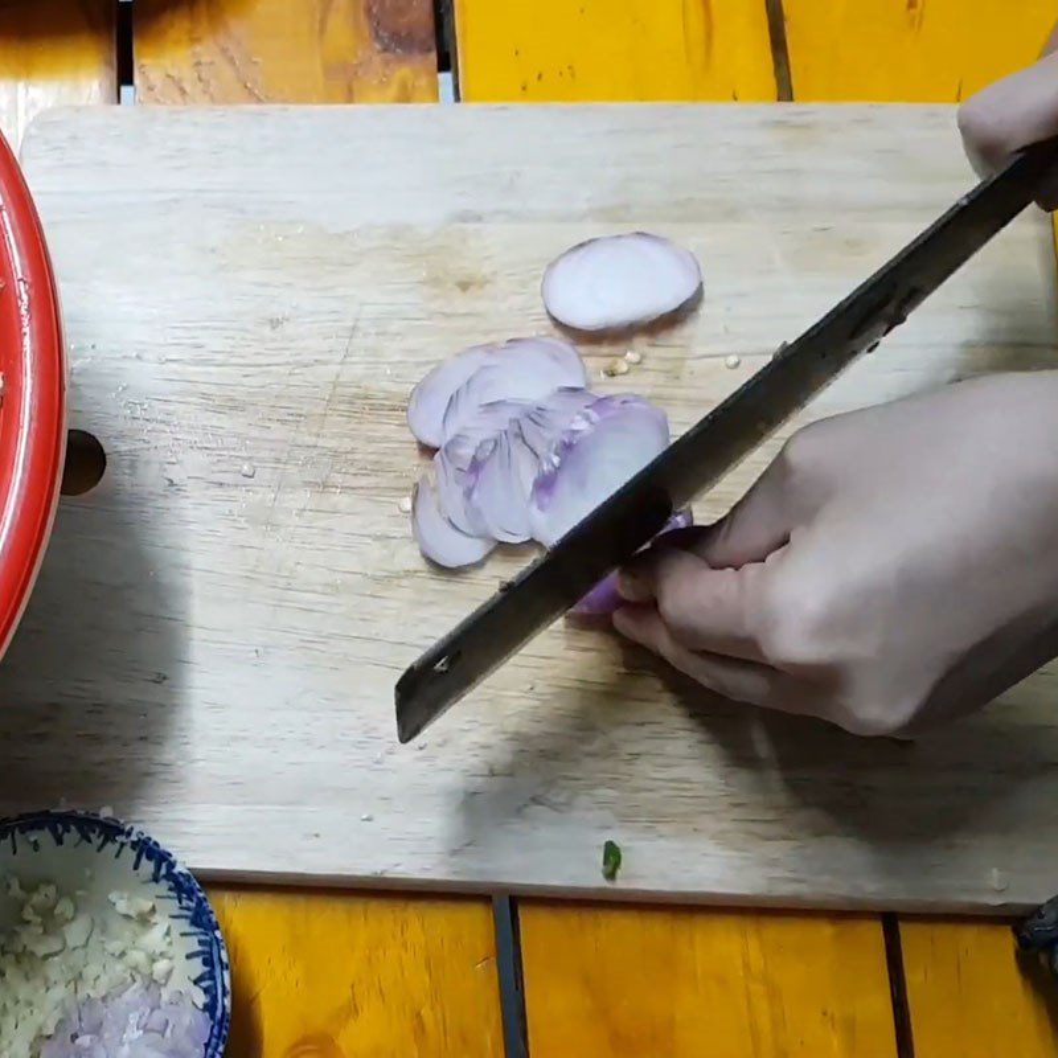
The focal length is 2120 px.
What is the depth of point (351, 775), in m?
0.579
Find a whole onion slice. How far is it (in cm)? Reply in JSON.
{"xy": [620, 282], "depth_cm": 61.9}
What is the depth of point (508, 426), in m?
0.598
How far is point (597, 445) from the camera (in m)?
0.587
